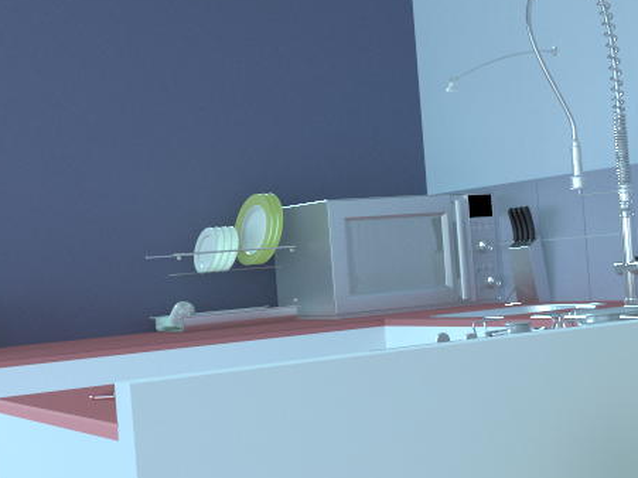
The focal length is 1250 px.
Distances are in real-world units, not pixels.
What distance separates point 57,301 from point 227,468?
227 centimetres

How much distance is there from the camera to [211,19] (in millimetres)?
3925

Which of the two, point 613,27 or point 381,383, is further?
point 613,27

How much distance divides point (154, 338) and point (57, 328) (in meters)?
0.40

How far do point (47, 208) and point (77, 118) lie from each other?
28cm

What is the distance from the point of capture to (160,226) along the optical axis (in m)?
3.80

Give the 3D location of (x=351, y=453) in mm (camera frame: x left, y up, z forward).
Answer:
(-40, -264, 1538)

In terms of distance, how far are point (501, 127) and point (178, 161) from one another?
101cm

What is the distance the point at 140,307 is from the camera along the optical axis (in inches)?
148

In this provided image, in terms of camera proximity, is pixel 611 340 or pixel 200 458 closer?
pixel 200 458

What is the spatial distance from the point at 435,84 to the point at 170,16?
3.07 ft

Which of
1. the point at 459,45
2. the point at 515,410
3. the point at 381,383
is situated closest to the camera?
the point at 381,383

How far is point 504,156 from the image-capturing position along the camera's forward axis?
12.9 feet

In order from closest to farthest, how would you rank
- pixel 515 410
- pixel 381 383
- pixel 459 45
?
pixel 381 383 < pixel 515 410 < pixel 459 45

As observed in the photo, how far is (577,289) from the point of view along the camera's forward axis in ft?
12.0

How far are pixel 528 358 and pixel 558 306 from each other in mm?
1921

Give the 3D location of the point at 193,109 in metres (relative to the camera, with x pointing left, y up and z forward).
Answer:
(0.39, 0.40, 3.88)

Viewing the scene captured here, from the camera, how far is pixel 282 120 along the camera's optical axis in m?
4.03

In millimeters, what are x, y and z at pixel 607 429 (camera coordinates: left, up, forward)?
(-402, -265, 1746)

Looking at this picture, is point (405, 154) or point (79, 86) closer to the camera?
point (79, 86)

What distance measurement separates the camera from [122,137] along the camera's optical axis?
3754 mm

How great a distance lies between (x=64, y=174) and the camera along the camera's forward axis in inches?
144

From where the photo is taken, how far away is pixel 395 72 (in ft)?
14.0
